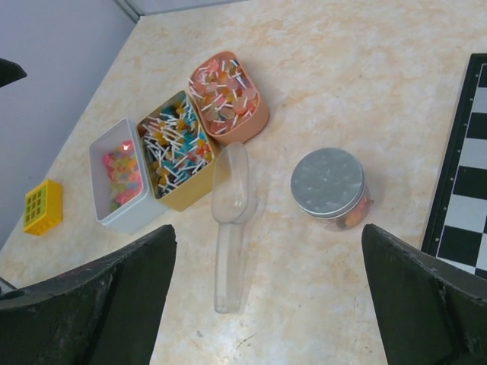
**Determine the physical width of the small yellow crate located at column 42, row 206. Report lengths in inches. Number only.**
2.9

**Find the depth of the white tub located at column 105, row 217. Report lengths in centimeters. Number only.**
53.2

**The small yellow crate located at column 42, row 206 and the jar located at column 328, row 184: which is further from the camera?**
small yellow crate

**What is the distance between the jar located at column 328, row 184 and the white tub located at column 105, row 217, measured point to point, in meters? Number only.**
0.379

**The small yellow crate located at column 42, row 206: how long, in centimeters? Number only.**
10.7

